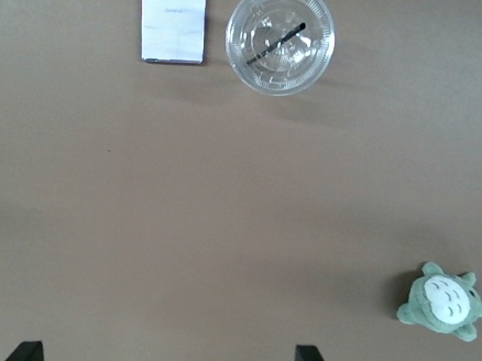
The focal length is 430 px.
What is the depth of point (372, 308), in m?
0.612
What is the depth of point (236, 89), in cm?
53.6
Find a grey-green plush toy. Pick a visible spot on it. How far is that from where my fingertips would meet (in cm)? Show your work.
Where the fingertips would meet: pixel (173, 354), depth ≈ 16.4 cm
Grey-green plush toy: pixel (445, 303), depth ≈ 53.6 cm
Forward = object depth - fingertip depth = 53.6 - 16.4 = 37.2 cm
Right of the fingertips ≈ 31.9 cm
Down from the fingertips ≈ 7.2 cm
Total distance = sqrt(forward^2 + right^2 + down^2) = sqrt(37.2^2 + 31.9^2 + 7.2^2) = 49.5 cm
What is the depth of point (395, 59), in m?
0.523
